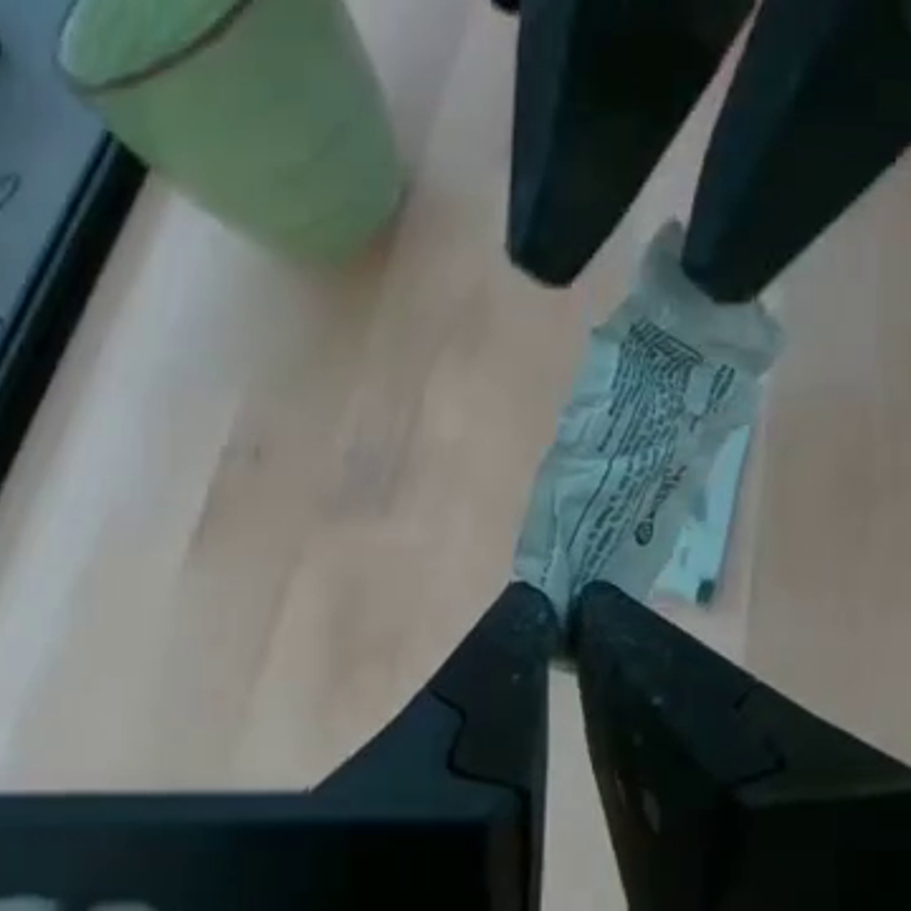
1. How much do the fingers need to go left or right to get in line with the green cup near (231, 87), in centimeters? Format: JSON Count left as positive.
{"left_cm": 8.2}
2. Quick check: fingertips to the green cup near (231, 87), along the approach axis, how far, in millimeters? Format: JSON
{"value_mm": 163}
